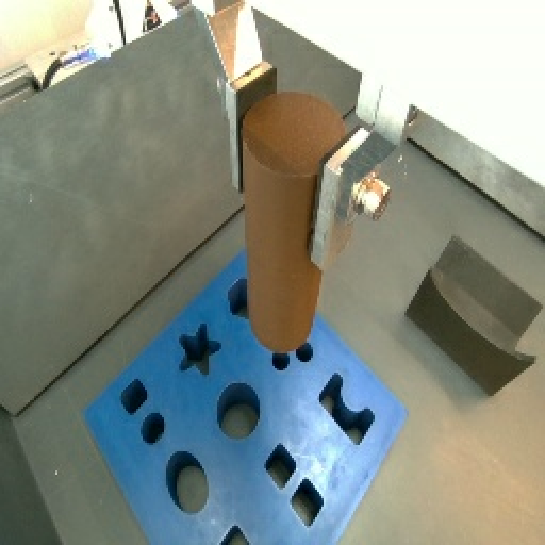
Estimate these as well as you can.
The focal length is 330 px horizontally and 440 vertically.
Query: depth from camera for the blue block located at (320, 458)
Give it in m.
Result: 0.307 meters
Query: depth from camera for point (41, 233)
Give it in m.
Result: 0.363 meters
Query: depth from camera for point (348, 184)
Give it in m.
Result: 0.111 meters
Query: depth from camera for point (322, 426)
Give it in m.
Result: 0.320 meters
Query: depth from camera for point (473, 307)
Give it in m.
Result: 0.410 meters
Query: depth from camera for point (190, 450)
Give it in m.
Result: 0.309 meters
